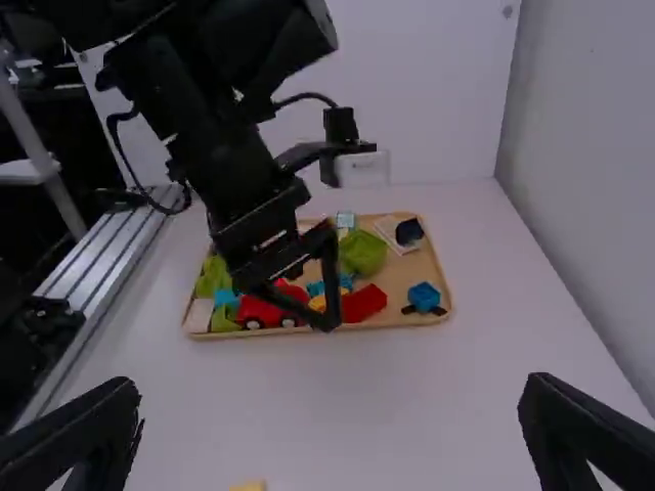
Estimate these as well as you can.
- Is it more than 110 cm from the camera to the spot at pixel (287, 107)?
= nope
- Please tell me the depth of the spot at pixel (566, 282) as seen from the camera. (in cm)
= 60.2
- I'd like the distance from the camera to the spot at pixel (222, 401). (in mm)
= 468
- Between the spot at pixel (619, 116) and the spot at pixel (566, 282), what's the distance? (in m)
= 0.248
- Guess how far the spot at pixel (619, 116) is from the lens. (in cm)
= 46.7
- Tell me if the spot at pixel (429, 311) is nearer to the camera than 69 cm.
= yep
